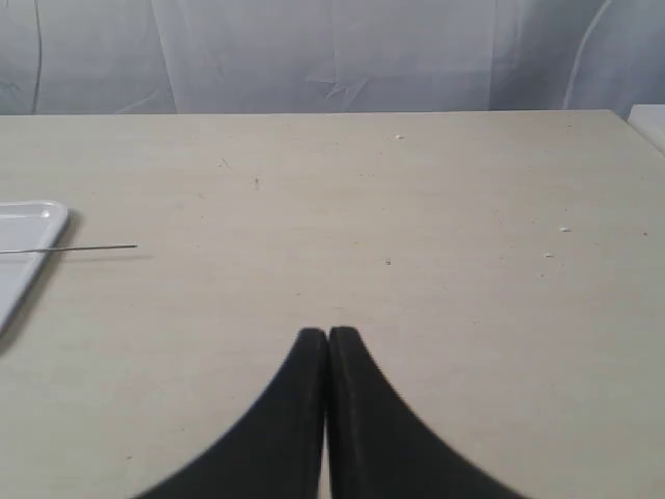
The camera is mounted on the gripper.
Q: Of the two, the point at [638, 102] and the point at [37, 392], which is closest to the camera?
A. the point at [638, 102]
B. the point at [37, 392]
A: B
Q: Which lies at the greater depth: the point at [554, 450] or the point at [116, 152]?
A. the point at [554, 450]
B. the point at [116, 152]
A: B
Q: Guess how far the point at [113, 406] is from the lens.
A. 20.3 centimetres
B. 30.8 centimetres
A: B
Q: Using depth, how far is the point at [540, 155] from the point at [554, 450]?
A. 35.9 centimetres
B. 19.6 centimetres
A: A
